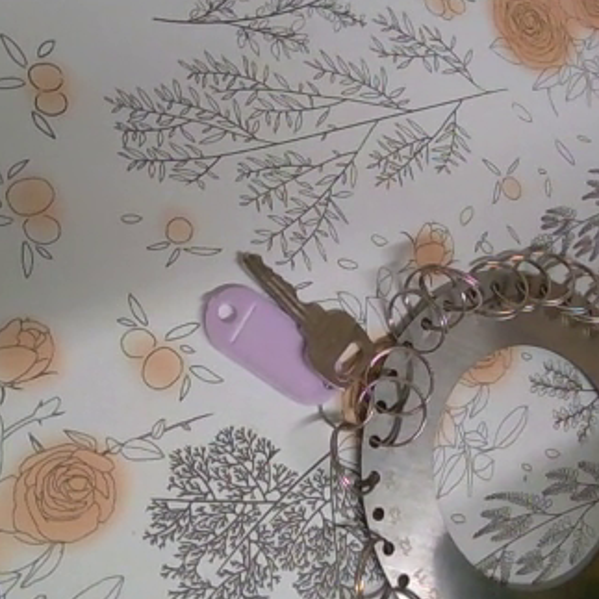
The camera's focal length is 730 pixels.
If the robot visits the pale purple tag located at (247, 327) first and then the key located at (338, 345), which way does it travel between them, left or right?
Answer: Right.
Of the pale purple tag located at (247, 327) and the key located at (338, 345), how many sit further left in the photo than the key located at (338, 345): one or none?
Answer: One.
